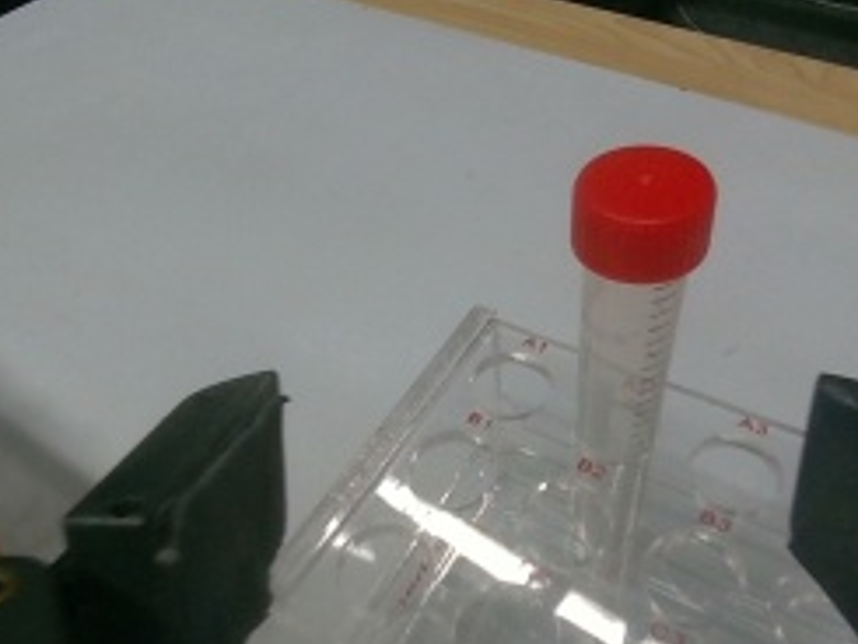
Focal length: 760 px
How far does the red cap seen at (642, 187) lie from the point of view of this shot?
Maybe 11.0 cm.
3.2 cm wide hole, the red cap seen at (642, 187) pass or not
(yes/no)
yes
